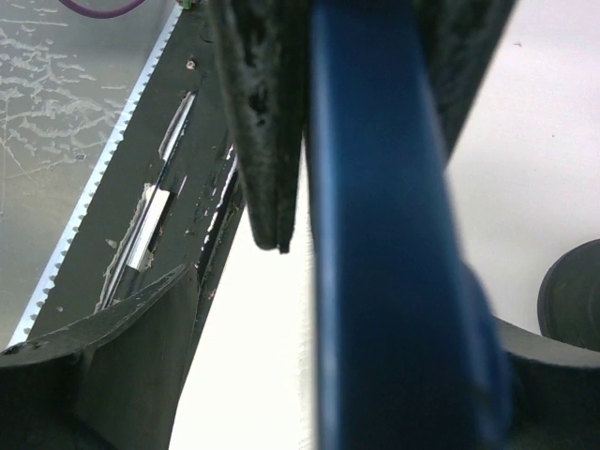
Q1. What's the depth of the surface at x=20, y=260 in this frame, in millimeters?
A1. 335

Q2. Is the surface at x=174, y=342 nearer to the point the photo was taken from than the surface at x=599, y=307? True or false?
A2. True.

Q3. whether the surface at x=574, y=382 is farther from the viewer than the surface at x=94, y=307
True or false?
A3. False.

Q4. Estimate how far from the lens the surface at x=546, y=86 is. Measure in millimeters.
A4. 336

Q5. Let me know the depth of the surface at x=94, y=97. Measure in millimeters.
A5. 389

